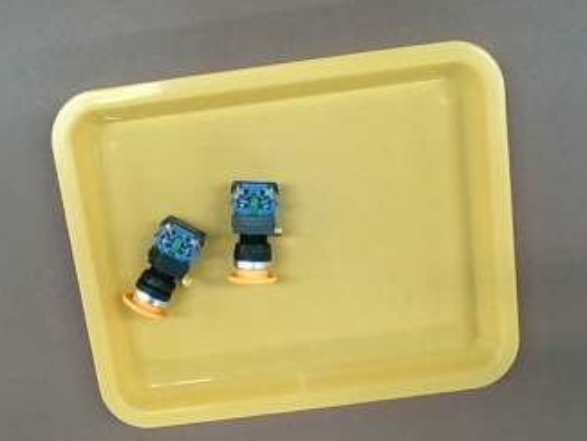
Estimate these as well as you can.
**Question:** Distance of the yellow tray seen at (286, 76) from the lens in cm?
**Answer:** Looks like 52.2 centimeters.

**Question:** Please tell me the depth of pixel (535, 304) as seen from the camera. In cm, please.
**Answer:** Close to 56.8 centimeters.

**Question:** Let me know the depth of pixel (504, 141). In cm, please.
**Answer:** Close to 52.8 centimeters.

**Question:** How far does the camera sit from pixel (380, 109) in cm?
**Answer:** Its depth is about 54.8 centimeters.

**Question:** Taking depth into account, what's the distance between pixel (504, 141) and the yellow tray seen at (286, 76) in cm?
**Answer:** About 16.8 centimeters, straight-line.

**Question:** Measure pixel (380, 109) to pixel (493, 172), straight line. In cm, please.
**Answer:** Straight line: 9.8 centimeters.

**Question:** I want to know how far pixel (524, 351) is from the camera. In cm, please.
**Answer:** It's 57.3 centimeters away.

**Question:** If I drew a straight line from pixel (559, 18) to pixel (535, 304), how long would it be in cm?
**Answer:** Straight line: 21.9 centimeters.

